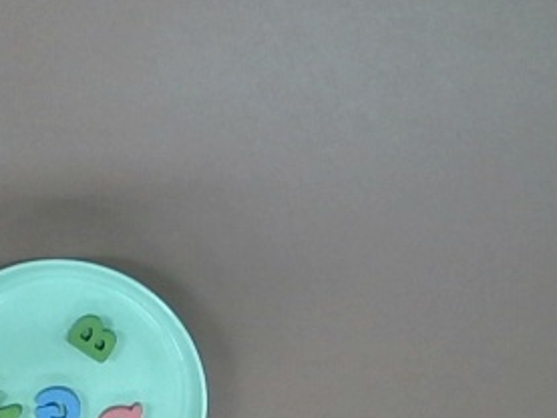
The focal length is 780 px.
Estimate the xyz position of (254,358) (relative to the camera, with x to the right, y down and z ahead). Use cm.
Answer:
(-1.7, 10.5, 54.2)

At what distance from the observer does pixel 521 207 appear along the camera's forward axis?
55.4 cm

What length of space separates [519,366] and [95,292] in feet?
0.984

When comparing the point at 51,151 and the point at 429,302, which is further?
the point at 429,302

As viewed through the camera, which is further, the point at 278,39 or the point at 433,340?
the point at 433,340

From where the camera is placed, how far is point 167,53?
0.512m

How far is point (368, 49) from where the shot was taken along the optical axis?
0.529m

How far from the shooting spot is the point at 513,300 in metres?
0.560

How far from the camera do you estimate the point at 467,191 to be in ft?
1.796

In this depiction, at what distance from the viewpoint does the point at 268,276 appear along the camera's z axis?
53.7 centimetres

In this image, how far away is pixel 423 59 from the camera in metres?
0.534

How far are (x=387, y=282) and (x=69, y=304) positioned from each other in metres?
0.218

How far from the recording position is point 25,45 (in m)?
0.499

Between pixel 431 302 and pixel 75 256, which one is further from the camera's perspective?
pixel 431 302

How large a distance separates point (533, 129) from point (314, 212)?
0.152 m

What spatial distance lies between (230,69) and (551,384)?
31.3cm

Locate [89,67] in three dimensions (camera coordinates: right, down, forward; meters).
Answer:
(-0.124, -0.093, 0.506)

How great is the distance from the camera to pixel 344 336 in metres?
0.548

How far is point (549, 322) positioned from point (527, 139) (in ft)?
0.417

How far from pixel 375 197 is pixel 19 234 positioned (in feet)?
0.792

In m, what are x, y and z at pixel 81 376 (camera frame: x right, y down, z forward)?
(-0.137, 0.117, 0.524)
